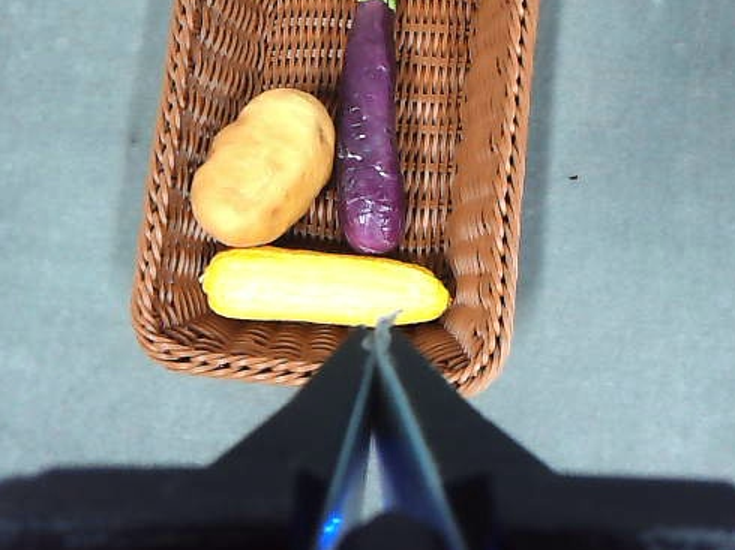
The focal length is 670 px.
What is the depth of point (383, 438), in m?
0.114
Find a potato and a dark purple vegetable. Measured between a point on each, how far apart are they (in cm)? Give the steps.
Potato: pixel (260, 180), depth: about 34.9 cm
Dark purple vegetable: pixel (366, 152), depth: about 36.2 cm
Difference across the image: about 5.7 cm
Depth difference = 36.2 - 34.9 = 1.3 cm
Straight-line distance = sqrt(difference across the image^2 + depth difference^2) = sqrt(5.7^2 + 1.3^2) = 5.8 cm
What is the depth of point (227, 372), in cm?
33.8
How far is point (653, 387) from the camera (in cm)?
38.9
